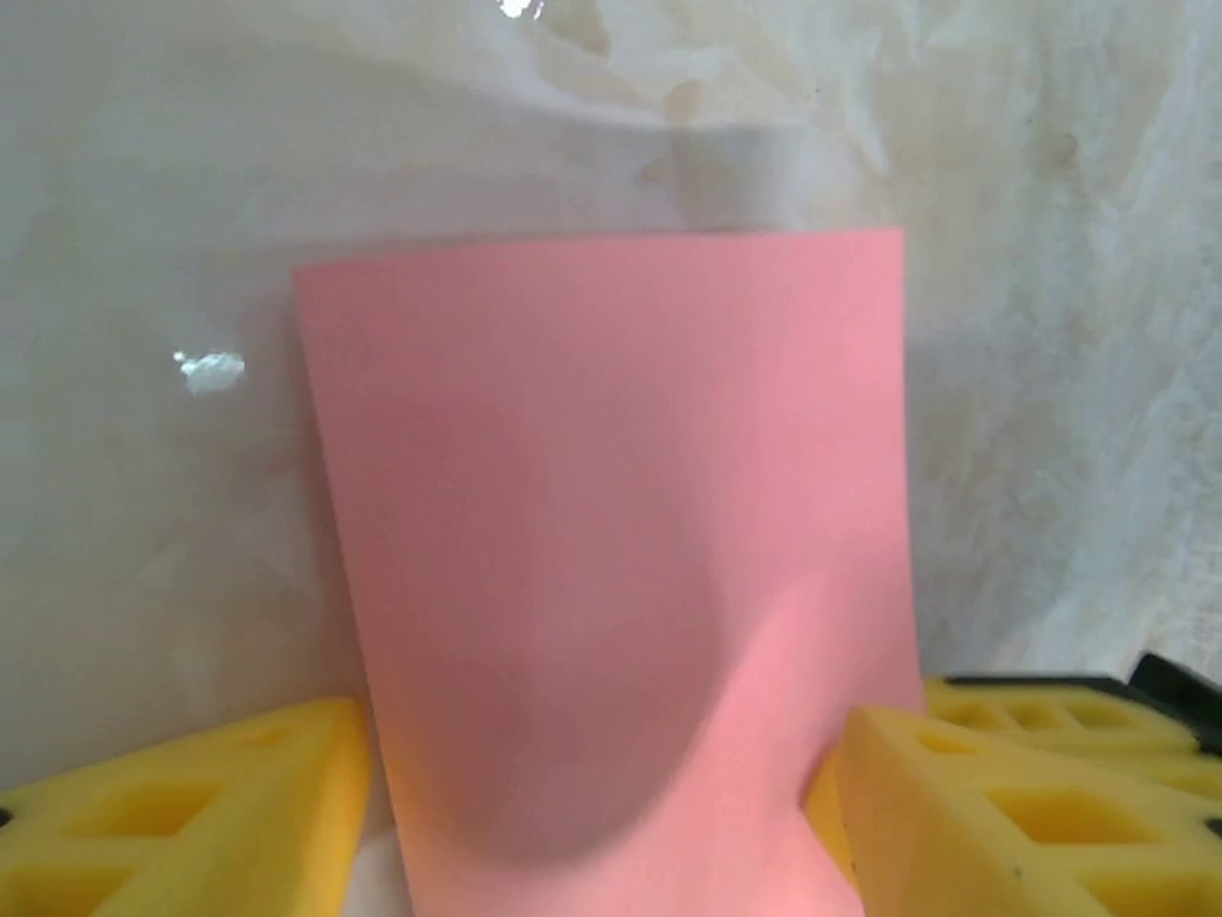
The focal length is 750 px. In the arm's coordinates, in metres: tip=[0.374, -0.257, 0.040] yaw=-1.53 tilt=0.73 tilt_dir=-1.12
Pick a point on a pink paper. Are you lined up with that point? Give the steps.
Pink paper: pixel (617, 453)
Spot straight below the gripper: (597, 734)
Error right in the picture ≈ 0.003 m
Error up in the picture ≈ 0.036 m
Picture right, in the arm's axes = (cos(yaw), sin(yaw)) = (cos(-1.53), sin(-1.53)) = (0.041, -0.999)
Picture up, in the arm's axes = (-sin(yaw), cos(yaw)) = (0.999, 0.041)
Move = error right × picture right + error up × picture up = 0.003 × (0.041, -0.999) + 0.036 × (0.999, 0.041) = (0.036, -0.002) m
Goal = tip + move = (0.374, -0.257) + (0.036, -0.002) = (0.410, -0.259) m
Distance to move = √(0.036² + (-0.002)²) = 0.036 m
Lined up (within 0.02 m)? 0.036 ≥ 0.02, so no
